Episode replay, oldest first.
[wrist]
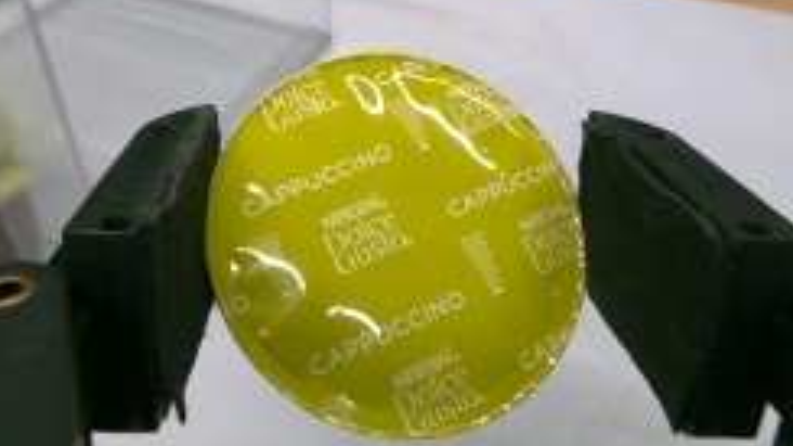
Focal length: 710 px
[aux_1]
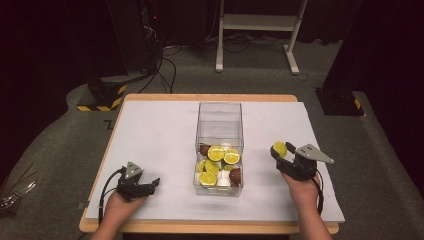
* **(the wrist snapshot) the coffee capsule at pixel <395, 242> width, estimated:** 0.047 meters
